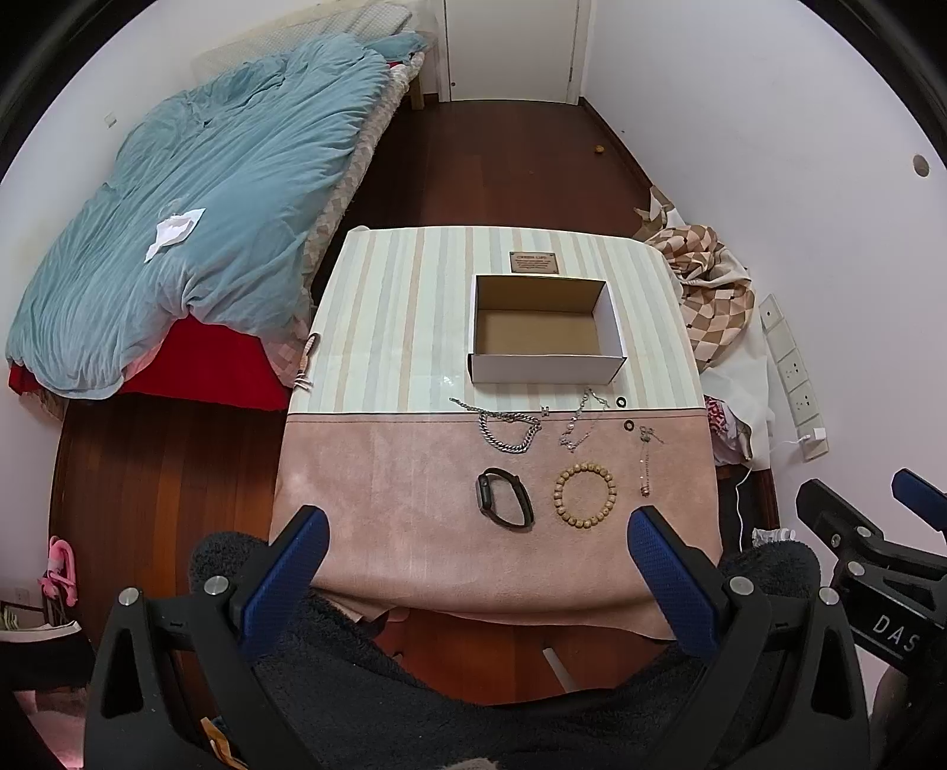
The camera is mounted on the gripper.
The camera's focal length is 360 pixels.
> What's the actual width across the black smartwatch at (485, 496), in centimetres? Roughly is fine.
6 centimeters
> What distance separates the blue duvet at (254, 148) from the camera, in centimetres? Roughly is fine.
56 centimeters
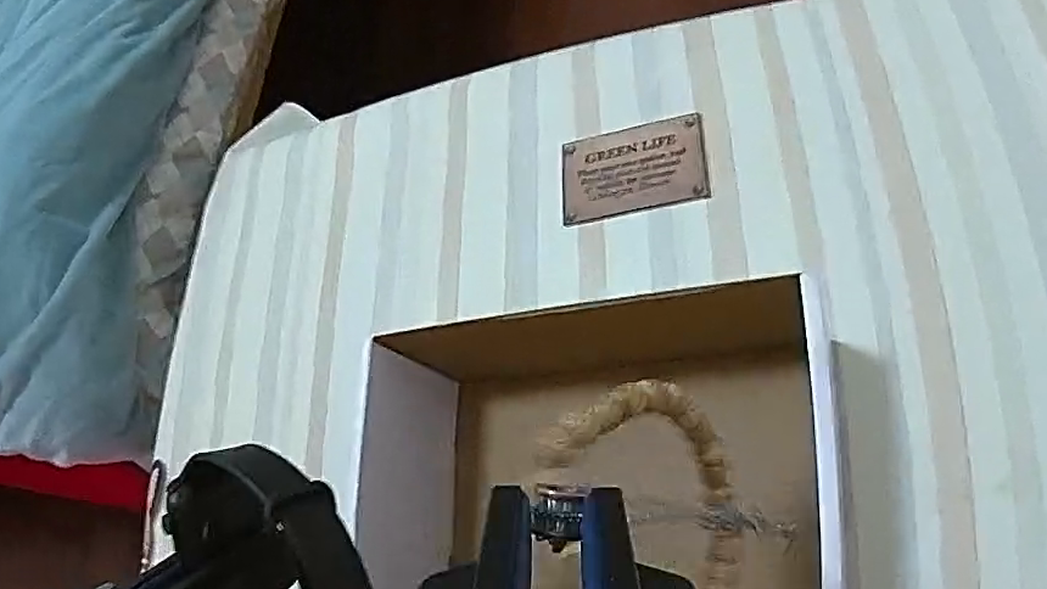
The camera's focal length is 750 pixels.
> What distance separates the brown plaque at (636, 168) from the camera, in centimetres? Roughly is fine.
36 centimeters
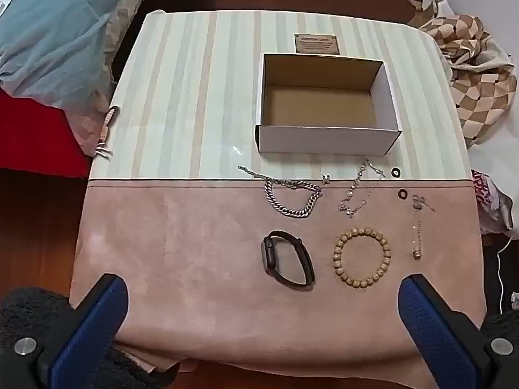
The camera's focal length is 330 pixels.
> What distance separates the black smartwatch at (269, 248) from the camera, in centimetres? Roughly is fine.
40 centimeters
